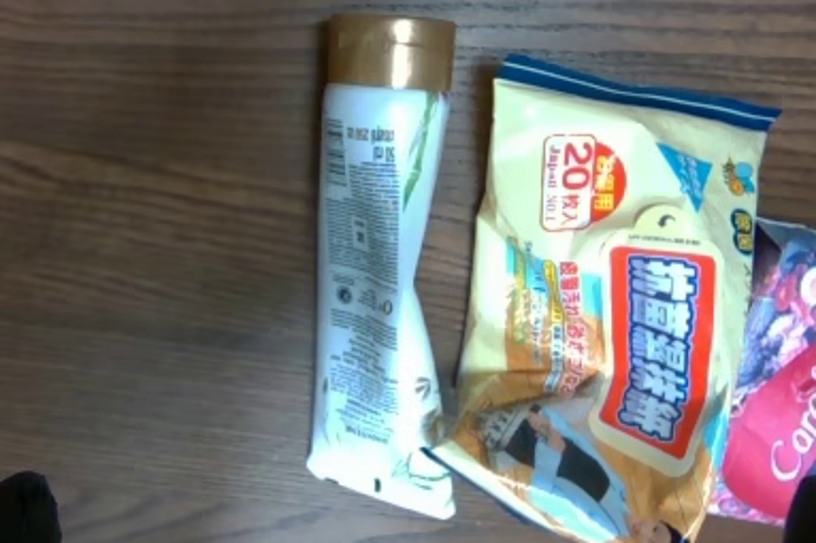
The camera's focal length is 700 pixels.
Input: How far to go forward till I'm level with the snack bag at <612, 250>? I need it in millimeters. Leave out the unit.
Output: 186
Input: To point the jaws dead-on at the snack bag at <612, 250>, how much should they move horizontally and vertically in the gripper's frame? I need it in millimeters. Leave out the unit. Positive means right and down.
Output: (83, 44)
